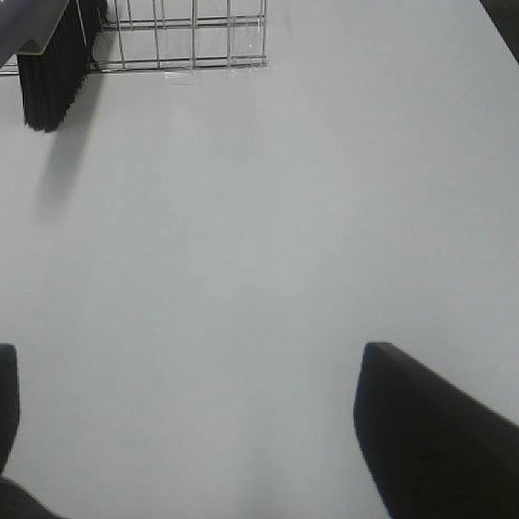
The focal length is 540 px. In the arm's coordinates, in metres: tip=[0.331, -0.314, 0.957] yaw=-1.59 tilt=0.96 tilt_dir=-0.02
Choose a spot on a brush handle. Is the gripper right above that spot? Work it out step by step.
Brush handle: pixel (20, 26)
Going straight down, the gripper lands: below the image
Offset right in the image: about -0.121 m
Offset up in the image: about 0.330 m
Image right, in the arm's axes = (cos(yaw), sin(yaw)) = (cos(-1.59), sin(-1.59)) = (-0.019, -1.000)
Image up, in the arm's axes = (-sin(yaw), cos(yaw)) = (1.000, -0.019)
Move = offset right * image right + offset up * image up = -0.121 * (-0.019, -1.000) + 0.330 * (1.000, -0.019) = (0.332, 0.115) m
New position = tip + move = (0.331, -0.314) + (0.332, 0.115) = (0.663, -0.199) m
Length of the move = sqrt(0.332^2 + 0.115^2) = 0.351 m
Lined up (within 0.02 m)? 0.351 >= 0.02, so no
